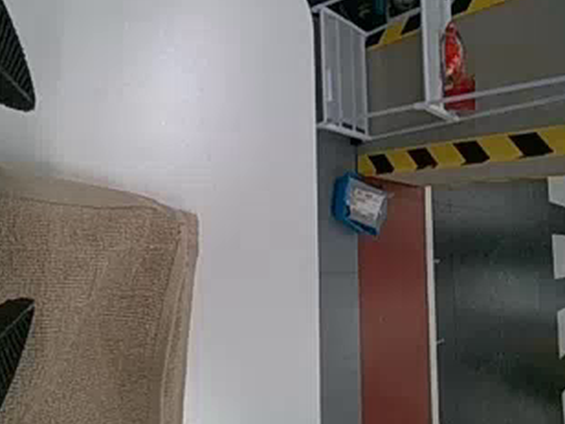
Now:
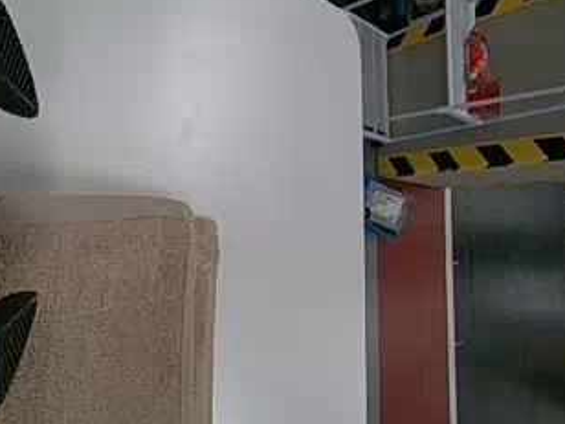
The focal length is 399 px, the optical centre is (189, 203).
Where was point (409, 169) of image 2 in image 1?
[389, 167]
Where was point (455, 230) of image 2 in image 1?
[436, 228]
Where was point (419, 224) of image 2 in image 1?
[399, 223]
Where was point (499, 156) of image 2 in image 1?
[476, 153]
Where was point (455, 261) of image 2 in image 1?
[436, 260]
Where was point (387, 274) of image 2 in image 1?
[368, 273]
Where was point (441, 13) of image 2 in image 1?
[417, 11]
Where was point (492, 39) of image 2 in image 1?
[467, 36]
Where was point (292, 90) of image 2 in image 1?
[231, 61]
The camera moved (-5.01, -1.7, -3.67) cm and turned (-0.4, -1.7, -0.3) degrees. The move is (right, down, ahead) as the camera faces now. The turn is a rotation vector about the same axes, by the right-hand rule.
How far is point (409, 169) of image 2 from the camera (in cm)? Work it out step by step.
In image 1: (389, 167)
Lens distortion: small
Corrected for the turn = (389, 167) rotated by (0.4, 1.7, 0.3) degrees = (404, 165)
Disparity in x = 404 - 409 = -5 px, too small to triangulate
Depth by eye: about 192.3 cm
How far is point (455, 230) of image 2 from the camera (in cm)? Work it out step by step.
In image 1: (436, 228)
Lens distortion: small
Corrected for the turn = (436, 228) rotated by (0.4, 1.7, 0.3) degrees = (452, 227)
Disparity in x = 452 - 455 = -3 px, too small to triangulate
Depth by eye: about 262.9 cm
